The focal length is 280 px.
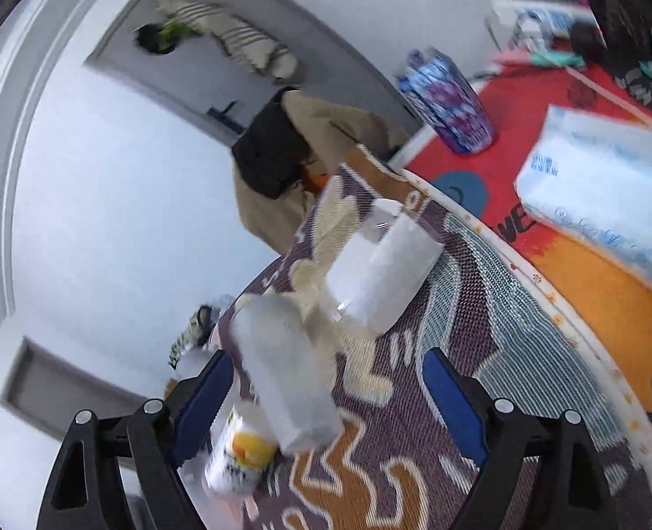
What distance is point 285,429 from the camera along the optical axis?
195 millimetres

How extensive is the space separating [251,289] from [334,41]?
1.483m

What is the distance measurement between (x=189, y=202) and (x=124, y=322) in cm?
123.1

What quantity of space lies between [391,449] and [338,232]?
24.9 cm

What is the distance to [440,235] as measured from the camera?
232mm

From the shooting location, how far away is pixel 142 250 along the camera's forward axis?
1.549 meters

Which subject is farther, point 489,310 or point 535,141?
point 535,141

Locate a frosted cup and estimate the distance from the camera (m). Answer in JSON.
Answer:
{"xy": [282, 371], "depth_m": 0.228}

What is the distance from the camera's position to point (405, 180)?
0.302 meters

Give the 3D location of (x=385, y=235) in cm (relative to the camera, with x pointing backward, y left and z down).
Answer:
(-20.0, -4.4, -2.2)

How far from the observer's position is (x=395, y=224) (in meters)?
0.197

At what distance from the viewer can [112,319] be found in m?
1.742

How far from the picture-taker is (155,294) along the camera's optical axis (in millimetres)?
1742

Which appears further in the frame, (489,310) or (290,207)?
(290,207)

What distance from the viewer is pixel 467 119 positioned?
217 millimetres

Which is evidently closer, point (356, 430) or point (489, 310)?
point (489, 310)

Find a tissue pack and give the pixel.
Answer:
[607, 193]

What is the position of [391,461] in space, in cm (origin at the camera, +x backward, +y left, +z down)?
(-16.2, -4.9, 14.6)

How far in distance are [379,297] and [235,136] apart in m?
1.480
